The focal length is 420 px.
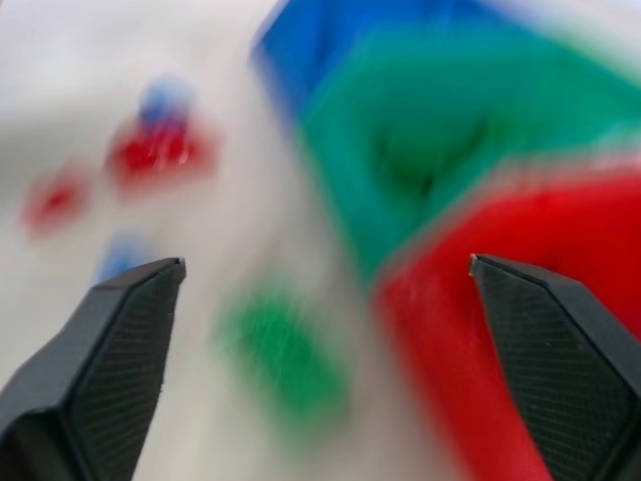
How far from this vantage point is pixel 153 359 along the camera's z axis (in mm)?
79

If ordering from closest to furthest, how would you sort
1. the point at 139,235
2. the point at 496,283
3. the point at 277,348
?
the point at 496,283, the point at 277,348, the point at 139,235

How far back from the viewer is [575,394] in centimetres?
6.7

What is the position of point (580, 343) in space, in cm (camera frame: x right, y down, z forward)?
(4.0, 1.6, 6.6)

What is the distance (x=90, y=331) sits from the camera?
0.063 m

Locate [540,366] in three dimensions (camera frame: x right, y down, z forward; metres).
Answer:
(0.039, 0.022, 0.076)

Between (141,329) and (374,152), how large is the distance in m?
0.188

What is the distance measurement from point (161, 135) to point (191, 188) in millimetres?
45

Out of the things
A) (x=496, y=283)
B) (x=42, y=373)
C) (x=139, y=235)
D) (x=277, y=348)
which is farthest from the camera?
(x=139, y=235)

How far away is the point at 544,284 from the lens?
77mm

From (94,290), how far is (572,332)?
0.263ft

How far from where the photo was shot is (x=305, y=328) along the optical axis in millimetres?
188

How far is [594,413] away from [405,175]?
183 mm

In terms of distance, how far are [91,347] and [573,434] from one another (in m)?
0.075

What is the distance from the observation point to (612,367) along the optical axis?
0.199ft

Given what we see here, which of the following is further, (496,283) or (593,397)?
(496,283)

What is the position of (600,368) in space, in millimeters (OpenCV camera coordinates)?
(41, 19, 62)

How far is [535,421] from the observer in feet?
0.255

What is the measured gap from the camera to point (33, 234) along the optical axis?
226 mm

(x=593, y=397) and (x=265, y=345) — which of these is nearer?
(x=593, y=397)

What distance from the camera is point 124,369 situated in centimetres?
6.7

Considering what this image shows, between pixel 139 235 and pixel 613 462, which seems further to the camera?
pixel 139 235
